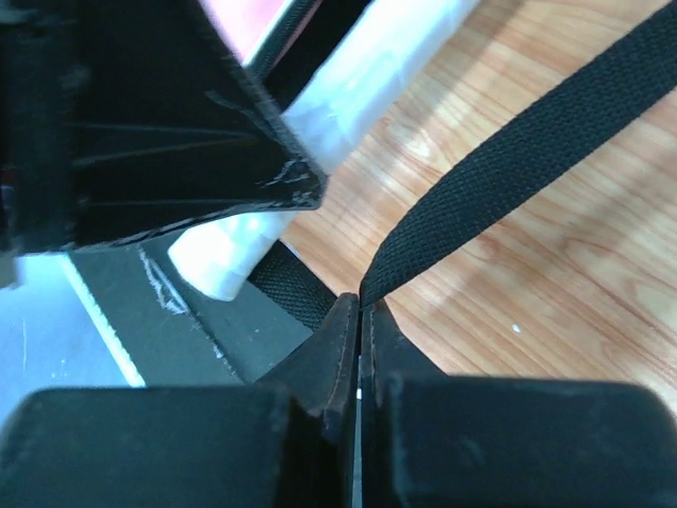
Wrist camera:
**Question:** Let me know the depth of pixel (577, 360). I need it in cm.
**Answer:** ~14.9 centimetres

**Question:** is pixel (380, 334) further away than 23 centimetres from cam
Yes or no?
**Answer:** no

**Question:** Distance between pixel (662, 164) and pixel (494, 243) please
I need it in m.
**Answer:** ~0.059 metres

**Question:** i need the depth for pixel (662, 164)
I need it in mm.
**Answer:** ~141 millimetres

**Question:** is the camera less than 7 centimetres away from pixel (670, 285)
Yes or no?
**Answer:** no

